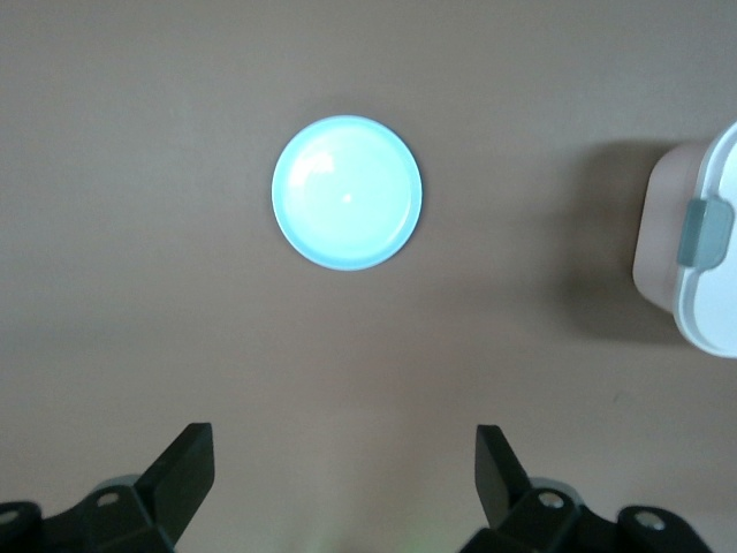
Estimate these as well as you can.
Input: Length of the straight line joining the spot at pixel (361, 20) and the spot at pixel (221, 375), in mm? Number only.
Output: 495
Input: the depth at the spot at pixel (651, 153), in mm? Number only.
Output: 541
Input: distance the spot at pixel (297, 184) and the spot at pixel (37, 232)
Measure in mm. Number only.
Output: 363
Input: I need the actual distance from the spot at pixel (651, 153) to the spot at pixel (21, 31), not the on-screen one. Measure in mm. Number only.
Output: 783
